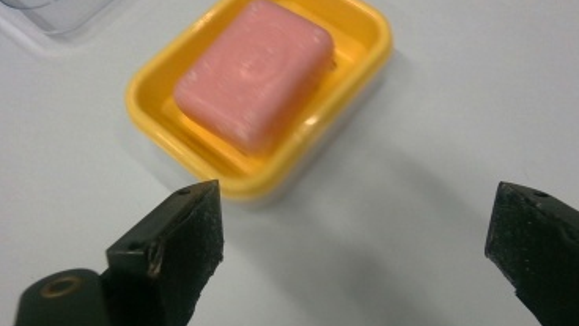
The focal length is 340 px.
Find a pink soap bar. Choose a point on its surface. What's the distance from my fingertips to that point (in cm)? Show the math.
Where the fingertips would meet: pixel (347, 205), depth ≈ 11.2 cm
Pink soap bar: pixel (247, 84), depth ≈ 16.3 cm
Ahead = object depth - fingertip depth = 16.3 - 11.2 = 5.1 cm
Right of the fingertips ≈ -4.4 cm
Down from the fingertips ≈ -5.5 cm
Straight-line distance = sqrt(ahead^2 + right^2 + down^2) = sqrt(5.1^2 + (-4.4)^2 + (-5.5)^2) = 8.7 cm
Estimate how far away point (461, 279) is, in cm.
17.6
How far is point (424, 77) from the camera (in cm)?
21.5
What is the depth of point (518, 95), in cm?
21.1
